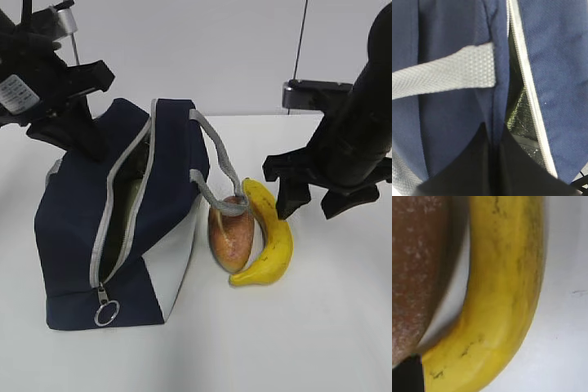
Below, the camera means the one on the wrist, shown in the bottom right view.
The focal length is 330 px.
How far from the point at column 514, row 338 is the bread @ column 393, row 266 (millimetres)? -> Approximately 73 millimetres.
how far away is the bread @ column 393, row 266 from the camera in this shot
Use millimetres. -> Approximately 170 millimetres.
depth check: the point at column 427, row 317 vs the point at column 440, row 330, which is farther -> The point at column 440, row 330.
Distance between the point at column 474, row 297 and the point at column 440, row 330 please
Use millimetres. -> Approximately 63 millimetres.
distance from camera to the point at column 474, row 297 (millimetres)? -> Approximately 184 millimetres.
